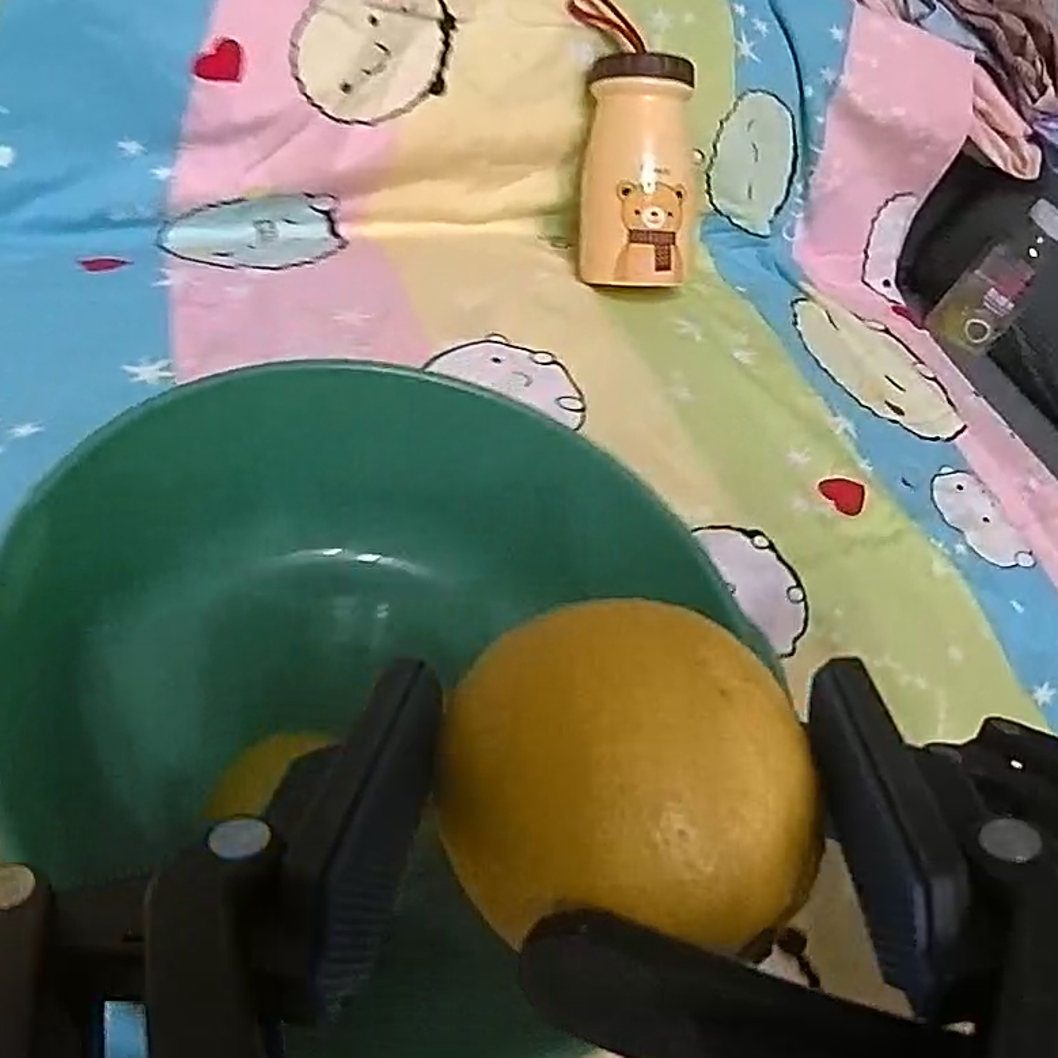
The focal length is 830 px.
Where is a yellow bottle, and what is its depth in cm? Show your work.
Position in the image: (636, 171)
Edge pixels: (583, 169), (691, 169)
Span in pixels = 691 − 583 = 108 px
True span ≈ 6.3 cm
Distance from the camera = focal length × true span / span in pixels = 830 × 6.3 / 108 = 48.4 cm
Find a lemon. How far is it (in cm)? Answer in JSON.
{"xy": [621, 759], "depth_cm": 9.3}
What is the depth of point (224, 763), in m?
0.218
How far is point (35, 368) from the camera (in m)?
0.286
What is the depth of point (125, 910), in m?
0.066
